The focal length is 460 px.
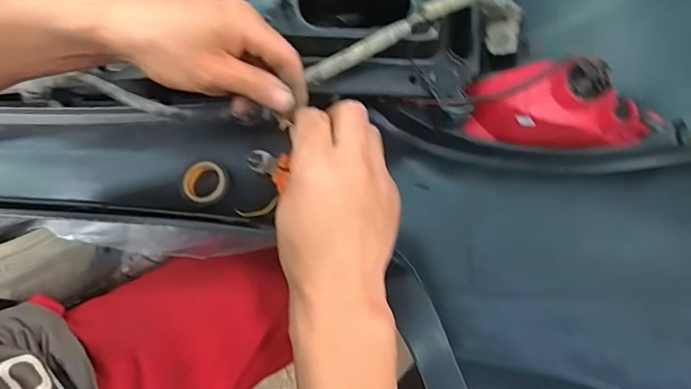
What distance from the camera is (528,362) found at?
39.7 cm

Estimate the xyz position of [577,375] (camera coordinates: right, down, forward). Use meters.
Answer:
(0.193, 0.150, 0.378)

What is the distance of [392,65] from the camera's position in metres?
0.42

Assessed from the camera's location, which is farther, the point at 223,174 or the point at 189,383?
the point at 223,174

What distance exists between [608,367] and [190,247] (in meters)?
0.43

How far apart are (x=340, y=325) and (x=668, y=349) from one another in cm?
27.9

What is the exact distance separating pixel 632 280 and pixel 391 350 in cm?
24.9

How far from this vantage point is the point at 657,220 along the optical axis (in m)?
0.39

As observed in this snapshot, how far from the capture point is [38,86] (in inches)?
17.85

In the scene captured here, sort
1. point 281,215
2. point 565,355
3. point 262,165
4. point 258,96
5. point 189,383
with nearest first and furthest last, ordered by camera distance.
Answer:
1. point 281,215
2. point 258,96
3. point 565,355
4. point 189,383
5. point 262,165

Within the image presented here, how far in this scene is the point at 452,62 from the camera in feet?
1.39

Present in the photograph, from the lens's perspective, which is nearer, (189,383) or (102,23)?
(102,23)

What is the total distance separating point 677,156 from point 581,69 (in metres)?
0.11

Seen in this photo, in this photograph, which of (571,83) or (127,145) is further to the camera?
(127,145)

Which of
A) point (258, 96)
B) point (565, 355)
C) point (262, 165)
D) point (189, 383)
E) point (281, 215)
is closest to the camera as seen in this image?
point (281, 215)

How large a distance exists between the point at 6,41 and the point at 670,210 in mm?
528

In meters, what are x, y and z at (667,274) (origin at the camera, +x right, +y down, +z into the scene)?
(0.270, 0.067, 0.381)

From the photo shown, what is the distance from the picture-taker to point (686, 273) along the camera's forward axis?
0.38 meters

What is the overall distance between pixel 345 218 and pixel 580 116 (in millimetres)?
228

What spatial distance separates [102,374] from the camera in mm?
436

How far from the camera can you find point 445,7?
0.38 meters

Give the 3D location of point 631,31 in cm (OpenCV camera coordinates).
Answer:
(28.5, -16.2, 45.4)

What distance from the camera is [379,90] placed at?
1.409 ft
